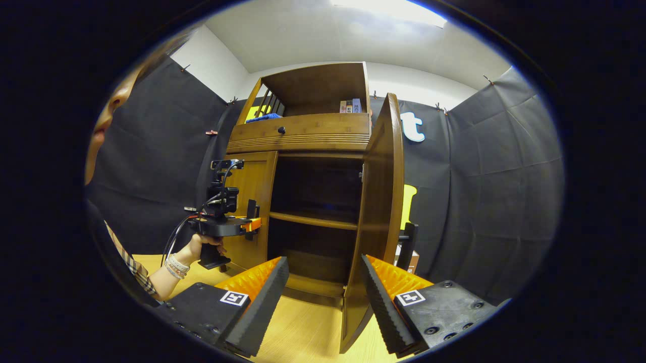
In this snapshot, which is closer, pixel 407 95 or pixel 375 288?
pixel 375 288

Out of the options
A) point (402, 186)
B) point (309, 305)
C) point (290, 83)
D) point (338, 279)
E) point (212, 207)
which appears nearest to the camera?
point (402, 186)

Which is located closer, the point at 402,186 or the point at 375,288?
the point at 375,288

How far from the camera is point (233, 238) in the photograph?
1.644ft

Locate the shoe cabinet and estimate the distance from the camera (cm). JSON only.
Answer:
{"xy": [308, 136], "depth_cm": 48.7}

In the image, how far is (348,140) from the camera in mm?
447

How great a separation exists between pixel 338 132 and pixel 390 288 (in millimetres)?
461

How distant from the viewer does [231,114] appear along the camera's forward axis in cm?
115.0

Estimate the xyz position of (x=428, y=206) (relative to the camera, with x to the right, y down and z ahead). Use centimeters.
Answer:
(65.1, 15.3, 84.9)

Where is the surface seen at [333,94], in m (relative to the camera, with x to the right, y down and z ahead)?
(0.053, -0.620, 0.820)

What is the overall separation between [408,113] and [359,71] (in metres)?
0.57

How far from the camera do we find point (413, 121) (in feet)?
3.08

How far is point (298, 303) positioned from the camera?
425 millimetres

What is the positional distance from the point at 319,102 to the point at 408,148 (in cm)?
67.4

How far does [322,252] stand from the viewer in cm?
75.0

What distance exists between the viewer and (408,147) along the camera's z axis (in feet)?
3.04

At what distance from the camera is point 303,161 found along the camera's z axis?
554 millimetres

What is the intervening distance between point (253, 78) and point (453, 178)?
2746 millimetres
